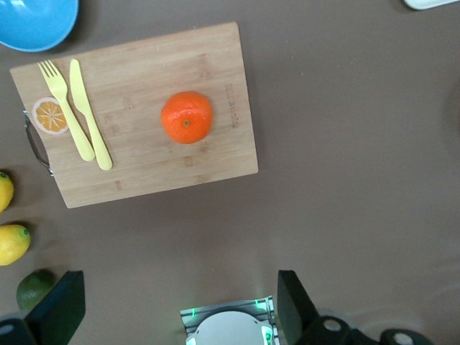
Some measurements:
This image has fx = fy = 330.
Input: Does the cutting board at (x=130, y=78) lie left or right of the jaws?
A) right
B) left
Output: B
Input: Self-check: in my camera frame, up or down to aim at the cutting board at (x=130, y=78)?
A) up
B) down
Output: A
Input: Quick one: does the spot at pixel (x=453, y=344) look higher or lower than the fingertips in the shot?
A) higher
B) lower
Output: B
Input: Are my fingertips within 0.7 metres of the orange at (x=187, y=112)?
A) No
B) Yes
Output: B
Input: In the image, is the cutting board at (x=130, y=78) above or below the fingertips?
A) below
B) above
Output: B
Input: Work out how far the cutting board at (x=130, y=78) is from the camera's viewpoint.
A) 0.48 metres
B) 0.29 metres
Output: A
